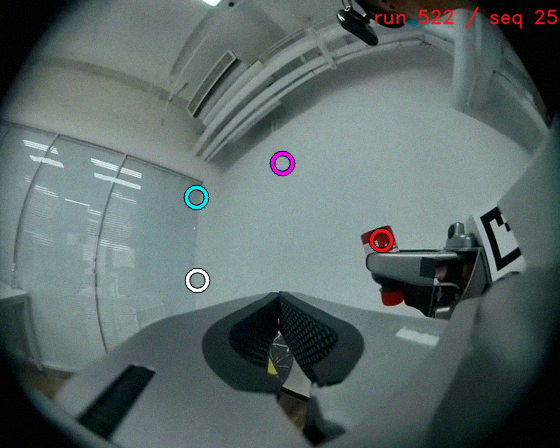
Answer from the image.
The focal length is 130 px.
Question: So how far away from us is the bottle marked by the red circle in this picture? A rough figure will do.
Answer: The camera is 143 millimetres from the bottle marked by the red circle.

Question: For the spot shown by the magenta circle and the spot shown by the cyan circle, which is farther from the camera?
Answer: The spot shown by the cyan circle lies farther out.

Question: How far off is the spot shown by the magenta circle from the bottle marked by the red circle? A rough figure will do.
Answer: 1162 millimetres or so.

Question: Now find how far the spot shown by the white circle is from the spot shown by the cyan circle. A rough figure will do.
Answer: approx 1049 millimetres

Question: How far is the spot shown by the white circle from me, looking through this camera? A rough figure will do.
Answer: 1381 millimetres from the camera.

